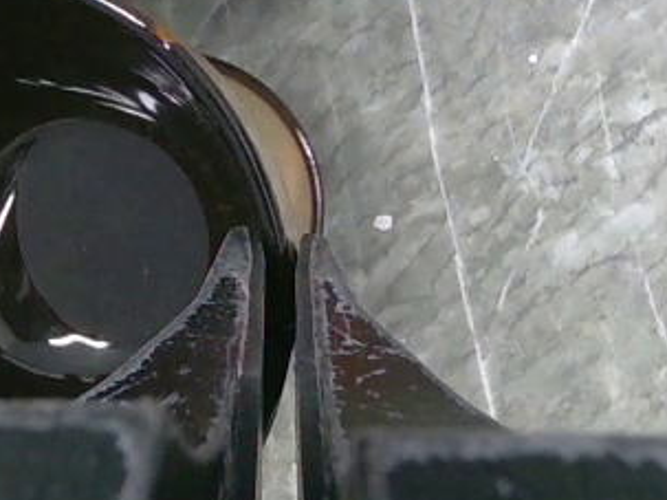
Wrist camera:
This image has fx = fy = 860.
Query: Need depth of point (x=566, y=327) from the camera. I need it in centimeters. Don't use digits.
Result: thirty-six centimetres
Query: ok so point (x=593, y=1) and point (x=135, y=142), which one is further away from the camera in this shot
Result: point (x=593, y=1)
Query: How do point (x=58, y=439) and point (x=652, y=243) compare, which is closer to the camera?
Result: point (x=58, y=439)
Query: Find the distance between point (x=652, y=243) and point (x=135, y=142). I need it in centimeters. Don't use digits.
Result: twenty-five centimetres
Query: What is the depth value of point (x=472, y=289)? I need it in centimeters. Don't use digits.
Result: thirty-six centimetres
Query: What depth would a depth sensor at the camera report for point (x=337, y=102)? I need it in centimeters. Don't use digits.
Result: thirty-six centimetres
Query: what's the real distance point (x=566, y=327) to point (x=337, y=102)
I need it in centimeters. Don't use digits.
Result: thirteen centimetres
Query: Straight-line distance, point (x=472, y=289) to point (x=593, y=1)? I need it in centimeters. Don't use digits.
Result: fourteen centimetres
